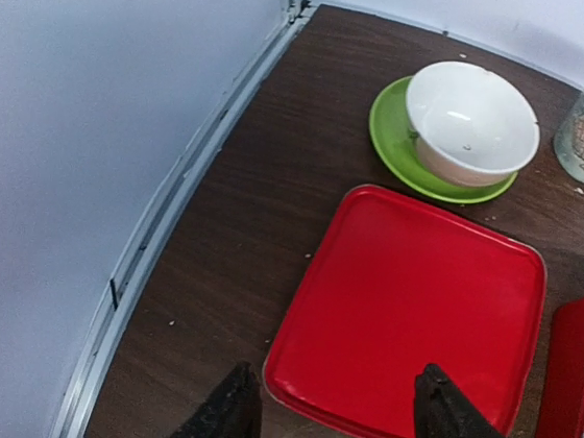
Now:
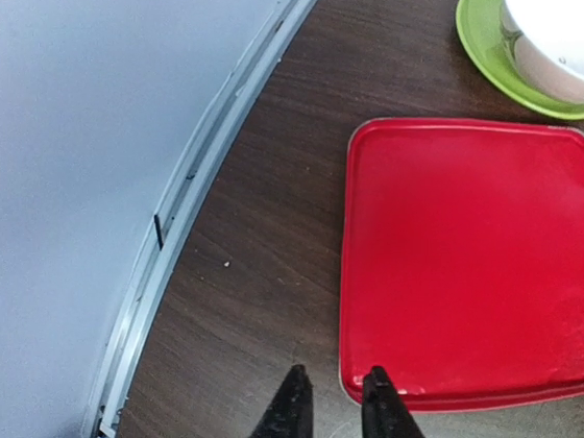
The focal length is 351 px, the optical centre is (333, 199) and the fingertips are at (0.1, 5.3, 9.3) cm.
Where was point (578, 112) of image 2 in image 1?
[480, 194]
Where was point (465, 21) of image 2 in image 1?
[377, 118]
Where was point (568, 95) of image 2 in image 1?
[470, 181]
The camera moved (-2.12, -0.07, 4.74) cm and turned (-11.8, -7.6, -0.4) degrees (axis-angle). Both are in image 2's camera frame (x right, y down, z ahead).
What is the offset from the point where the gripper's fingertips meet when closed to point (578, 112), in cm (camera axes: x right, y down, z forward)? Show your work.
Match in image 1: (480, 194)
Lens distortion: too large to triangulate
Estimated depth ≈ 20.9 cm
Right of the camera ≈ 18.0 cm
Down from the camera ≈ -6.4 cm
From the fingertips = (right, down, depth) − fingertips = (18.0, -6.4, 20.9) − (0.1, 5.3, 9.3) = (17.9, -11.7, 11.6) cm
Would the fingertips close on that exact spot? no
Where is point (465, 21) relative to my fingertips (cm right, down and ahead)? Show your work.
Match in image 1: (377, 118)
Lens distortion: too large to triangulate
Estimated depth ≈ 23.9 cm
Right of the camera ≈ 10.5 cm
Down from the camera ≈ -14.0 cm
From the fingertips = (right, down, depth) − fingertips = (10.5, -14.0, 23.9) − (0.1, 5.3, 9.3) = (10.4, -19.3, 14.6) cm
Would the fingertips close on that exact spot? no
